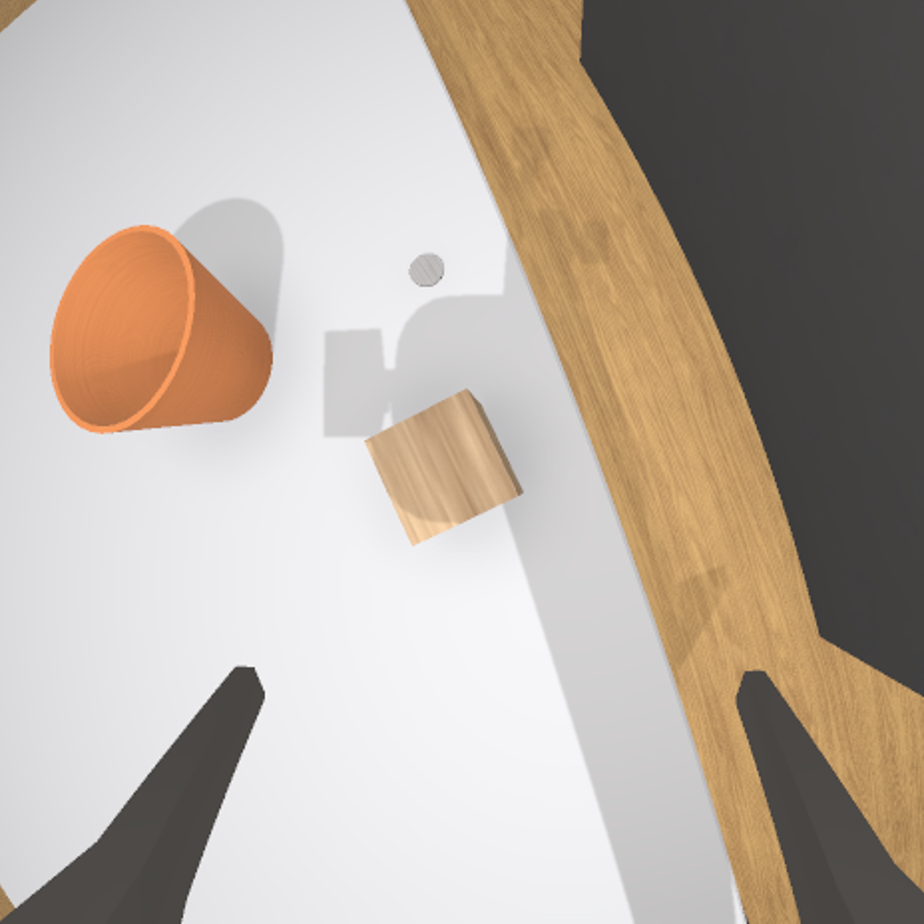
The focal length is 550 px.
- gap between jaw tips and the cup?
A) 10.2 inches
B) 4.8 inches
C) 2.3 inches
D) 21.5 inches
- A)
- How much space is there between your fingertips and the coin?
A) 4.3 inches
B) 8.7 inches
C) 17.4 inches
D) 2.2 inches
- B)
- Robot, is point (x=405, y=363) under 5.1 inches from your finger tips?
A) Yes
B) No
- B)
